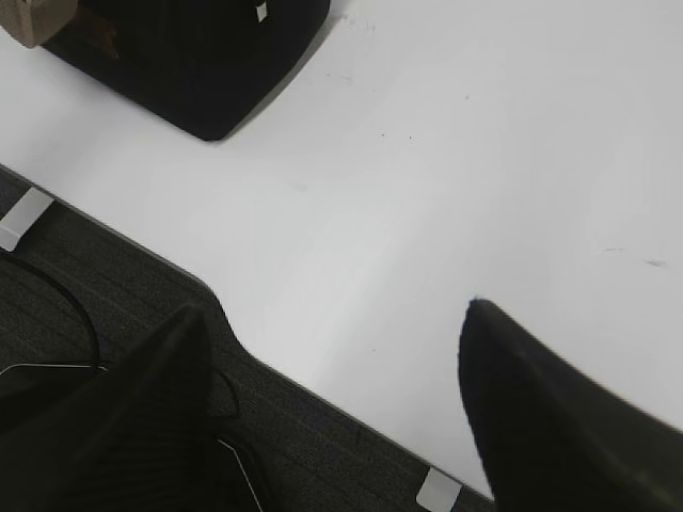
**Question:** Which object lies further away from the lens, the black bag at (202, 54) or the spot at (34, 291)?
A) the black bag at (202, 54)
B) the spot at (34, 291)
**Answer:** B)

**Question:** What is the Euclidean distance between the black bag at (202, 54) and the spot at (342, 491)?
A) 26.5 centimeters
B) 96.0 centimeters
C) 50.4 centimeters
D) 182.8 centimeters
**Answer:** B)

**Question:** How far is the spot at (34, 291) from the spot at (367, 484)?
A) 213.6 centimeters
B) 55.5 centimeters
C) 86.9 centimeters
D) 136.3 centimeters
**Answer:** C)

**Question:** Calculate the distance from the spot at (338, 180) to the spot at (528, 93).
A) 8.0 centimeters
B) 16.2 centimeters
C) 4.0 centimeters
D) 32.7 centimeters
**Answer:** B)

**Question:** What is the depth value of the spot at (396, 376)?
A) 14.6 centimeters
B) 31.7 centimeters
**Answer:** B)

